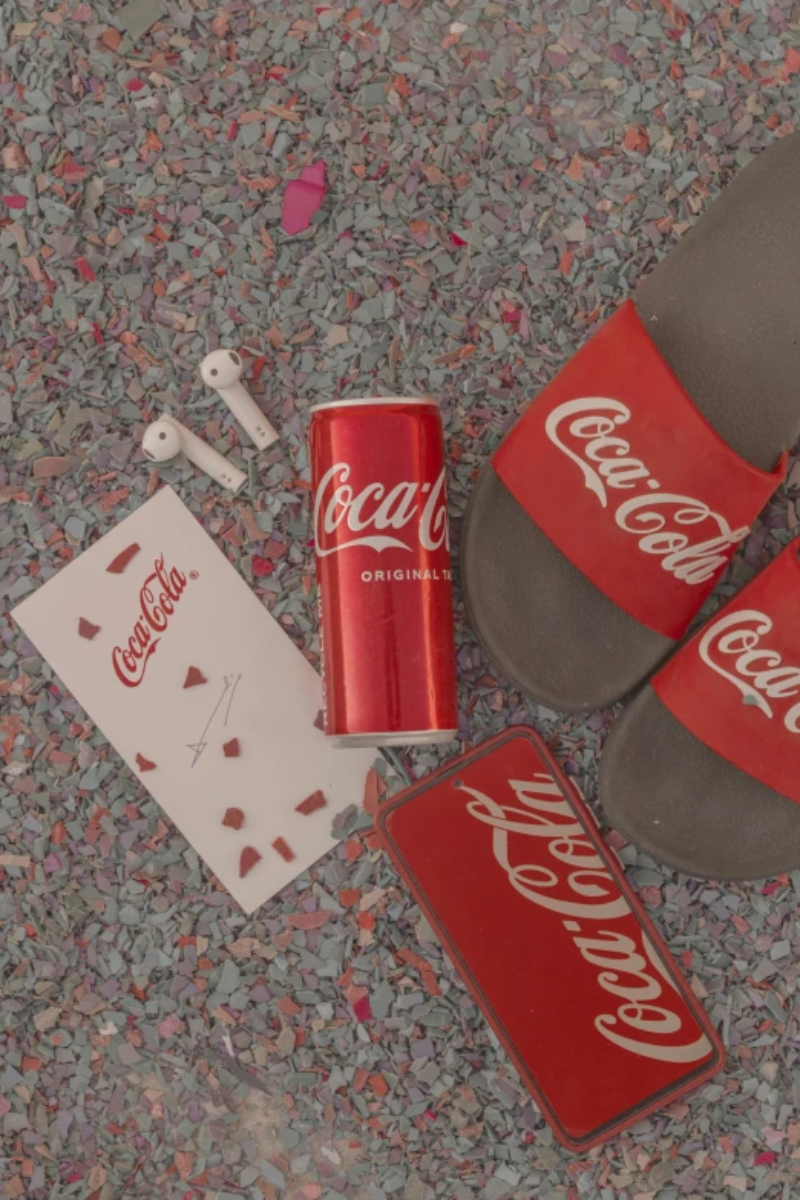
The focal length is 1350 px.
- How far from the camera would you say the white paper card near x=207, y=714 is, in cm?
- About 54.0 cm from the camera.
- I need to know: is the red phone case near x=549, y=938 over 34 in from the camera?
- no
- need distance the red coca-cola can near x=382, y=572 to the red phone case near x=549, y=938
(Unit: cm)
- approx 16.4 cm
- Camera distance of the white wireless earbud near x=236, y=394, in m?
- The depth is 0.532 m.
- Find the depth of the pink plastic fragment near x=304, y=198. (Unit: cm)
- Depth: 54.2 cm.
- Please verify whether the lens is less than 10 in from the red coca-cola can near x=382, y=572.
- no
